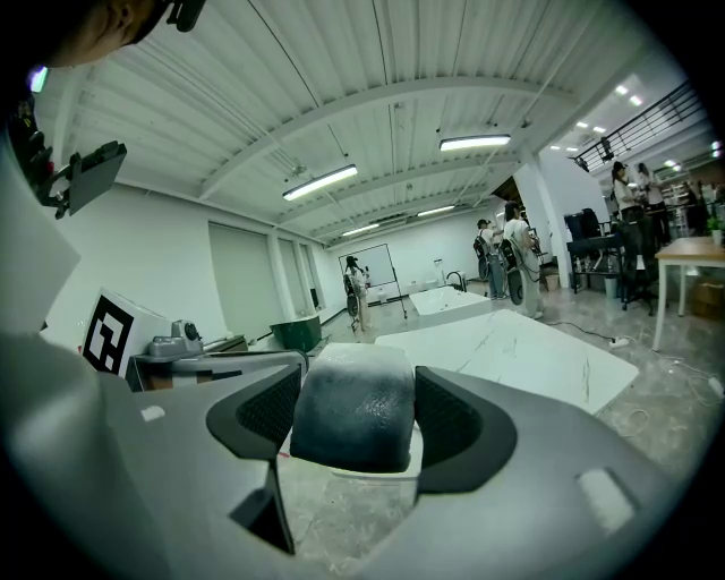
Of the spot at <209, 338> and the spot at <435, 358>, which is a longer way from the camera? The spot at <209, 338>
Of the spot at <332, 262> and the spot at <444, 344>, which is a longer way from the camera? The spot at <332, 262>
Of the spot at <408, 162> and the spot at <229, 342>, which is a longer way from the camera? The spot at <408, 162>
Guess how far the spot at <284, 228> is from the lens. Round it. 3.7 meters
